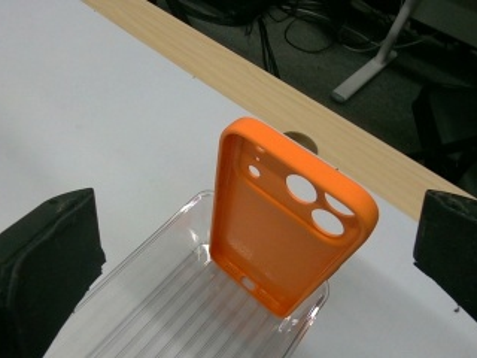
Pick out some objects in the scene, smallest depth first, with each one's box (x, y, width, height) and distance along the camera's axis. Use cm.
orange phone case: [210, 118, 169, 198]; 17.1 cm
clear plastic tray: [48, 191, 280, 167]; 24.3 cm
white metal stand: [331, 0, 89, 103]; 147.8 cm

